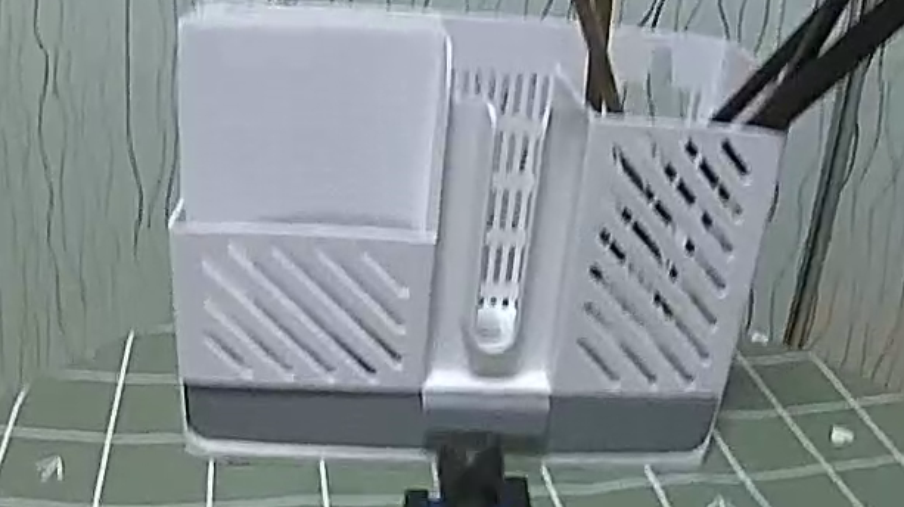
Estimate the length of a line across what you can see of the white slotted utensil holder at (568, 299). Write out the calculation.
Real size: about 23.5 cm
Opposite edges: (171, 231), (761, 238)
Size in the image = sqrt((761 - 171)^2 + (238 - 231)^2) = 590 px
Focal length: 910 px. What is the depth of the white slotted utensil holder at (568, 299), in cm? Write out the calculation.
Depth = focal length * real size / size in the image = 910 * 23.5 / 590 = 36.2 cm
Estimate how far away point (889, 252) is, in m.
0.72
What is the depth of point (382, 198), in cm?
35.1
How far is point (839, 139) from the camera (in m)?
0.68
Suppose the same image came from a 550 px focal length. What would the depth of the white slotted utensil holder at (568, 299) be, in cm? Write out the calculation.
Depth = focal length * real size / size in the image = 550 * 23.5 / 590 = 21.9 cm
